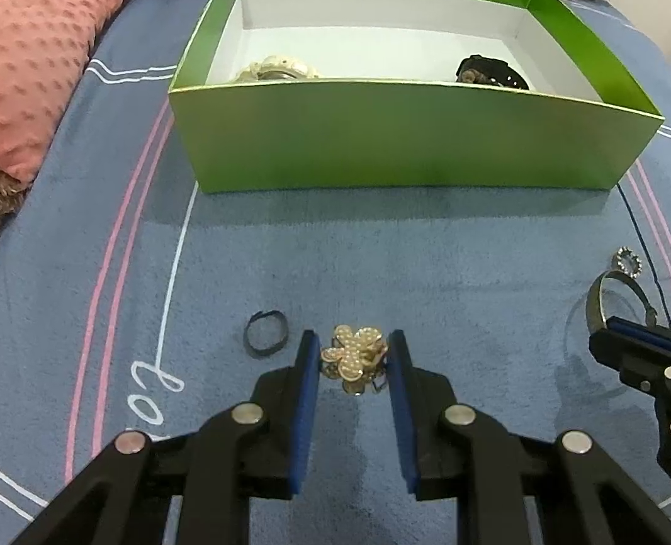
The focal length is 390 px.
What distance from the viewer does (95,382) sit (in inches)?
6.05

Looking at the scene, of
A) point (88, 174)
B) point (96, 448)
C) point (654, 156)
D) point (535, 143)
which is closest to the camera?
point (96, 448)

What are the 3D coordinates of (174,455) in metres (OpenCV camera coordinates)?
(-0.035, 0.041, 0.073)

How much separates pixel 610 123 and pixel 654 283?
4.25 inches

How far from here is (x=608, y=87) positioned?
0.660ft

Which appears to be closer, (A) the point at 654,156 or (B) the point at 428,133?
(B) the point at 428,133

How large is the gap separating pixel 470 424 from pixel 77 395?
0.563 feet

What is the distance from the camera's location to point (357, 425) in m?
0.15

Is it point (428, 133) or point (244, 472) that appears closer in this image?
point (244, 472)

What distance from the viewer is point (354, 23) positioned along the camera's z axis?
0.29m

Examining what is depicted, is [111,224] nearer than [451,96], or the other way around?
[451,96]

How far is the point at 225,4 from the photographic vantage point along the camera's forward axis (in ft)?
0.70

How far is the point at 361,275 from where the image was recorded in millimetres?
186

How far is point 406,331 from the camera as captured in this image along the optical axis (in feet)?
0.57

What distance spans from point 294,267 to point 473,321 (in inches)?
3.54

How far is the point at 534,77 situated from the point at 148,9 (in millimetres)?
405

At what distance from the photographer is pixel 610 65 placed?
0.630 feet

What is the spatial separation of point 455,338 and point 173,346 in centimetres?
13.0

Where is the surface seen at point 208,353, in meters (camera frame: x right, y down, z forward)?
(-0.057, 0.037, 0.165)

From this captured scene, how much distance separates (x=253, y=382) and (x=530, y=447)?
0.388 feet

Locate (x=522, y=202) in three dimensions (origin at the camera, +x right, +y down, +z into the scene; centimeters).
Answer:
(11.2, -4.1, 21.1)

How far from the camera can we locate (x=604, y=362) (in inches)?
5.64

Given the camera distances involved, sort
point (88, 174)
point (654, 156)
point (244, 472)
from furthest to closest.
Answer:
point (654, 156) → point (88, 174) → point (244, 472)
